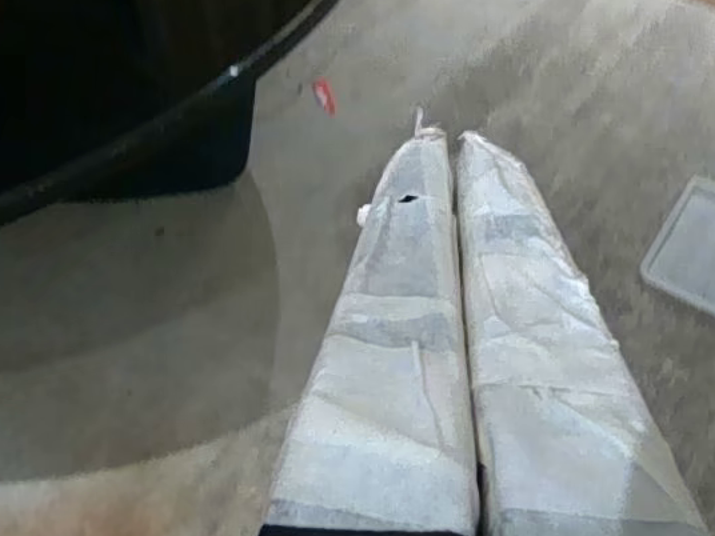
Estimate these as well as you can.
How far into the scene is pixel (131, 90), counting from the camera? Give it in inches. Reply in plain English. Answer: The camera is 19.0 inches from pixel (131, 90).
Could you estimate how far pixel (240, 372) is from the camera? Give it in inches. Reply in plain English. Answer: 34.2 inches, roughly.
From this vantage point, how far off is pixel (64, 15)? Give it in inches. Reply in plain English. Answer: I'd estimate 20.7 inches.
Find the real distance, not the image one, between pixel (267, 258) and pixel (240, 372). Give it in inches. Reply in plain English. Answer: Straight line: 5.7 inches.
